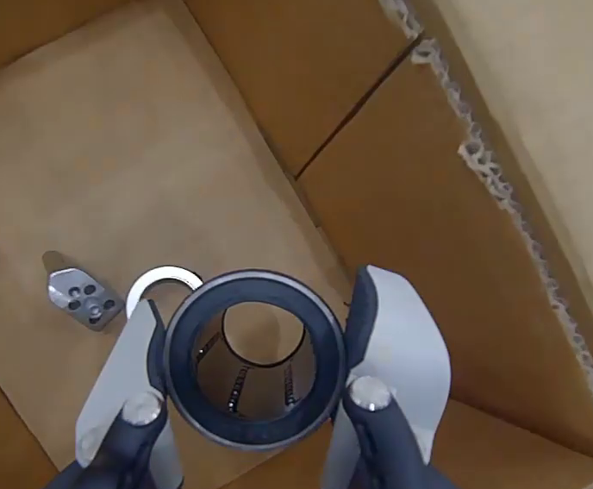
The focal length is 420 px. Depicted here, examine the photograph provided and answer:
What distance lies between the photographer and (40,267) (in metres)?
0.23

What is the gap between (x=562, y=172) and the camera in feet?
0.39

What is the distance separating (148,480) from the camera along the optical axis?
0.07 metres

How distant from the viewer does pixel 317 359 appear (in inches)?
4.14

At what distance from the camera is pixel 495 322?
15.9 centimetres

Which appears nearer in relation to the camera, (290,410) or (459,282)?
(290,410)

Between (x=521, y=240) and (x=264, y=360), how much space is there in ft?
0.57

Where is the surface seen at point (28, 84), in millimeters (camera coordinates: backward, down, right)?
(-244, -95, -160)

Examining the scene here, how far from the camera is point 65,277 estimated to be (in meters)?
0.21

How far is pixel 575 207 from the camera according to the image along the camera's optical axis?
120 mm

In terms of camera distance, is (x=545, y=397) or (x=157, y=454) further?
(x=545, y=397)

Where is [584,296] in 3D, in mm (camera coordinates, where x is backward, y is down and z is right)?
(-121, 15, 83)

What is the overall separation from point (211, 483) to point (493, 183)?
0.23 m

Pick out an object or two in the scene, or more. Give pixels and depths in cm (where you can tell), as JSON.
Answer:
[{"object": "bearing", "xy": [211, 420], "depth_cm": 10.3}, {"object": "box", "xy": [507, 152], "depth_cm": 12.3}, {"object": "ring", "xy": [160, 278]}]

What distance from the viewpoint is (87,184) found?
0.804ft

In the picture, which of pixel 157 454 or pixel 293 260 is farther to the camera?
pixel 293 260

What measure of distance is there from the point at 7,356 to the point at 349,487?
9.01 inches
